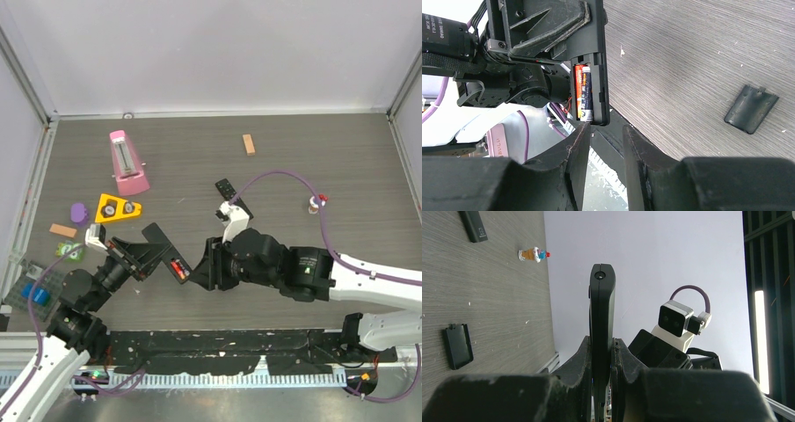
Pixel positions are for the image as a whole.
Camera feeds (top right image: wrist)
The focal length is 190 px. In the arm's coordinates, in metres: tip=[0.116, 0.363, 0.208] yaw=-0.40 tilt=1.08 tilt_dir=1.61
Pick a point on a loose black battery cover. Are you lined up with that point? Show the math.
Loose black battery cover: at (751, 108)
Going straight down, the gripper lands at: (605, 127)
Offset right in the picture ~ 0.088 m
Offset up in the picture ~ 0.018 m
Picture right, in the arm's axes = (cos(yaw), sin(yaw)) = (cos(-0.40), sin(-0.40)) = (0.921, -0.389)
Picture up, in the arm's axes = (-sin(yaw), cos(yaw)) = (0.389, 0.921)
Move = offset right * picture right + offset up * picture up = 0.088 * (0.921, -0.389) + 0.018 * (0.389, 0.921) = (0.088, -0.018) m
New position = tip + move = (0.116, 0.363) + (0.088, -0.018) = (0.204, 0.345) m
Distance to move = sqrt(0.088**2 + (-0.018)**2) = 0.090 m
Lined up (within 0.02 m)? 0.090 >= 0.02, so no
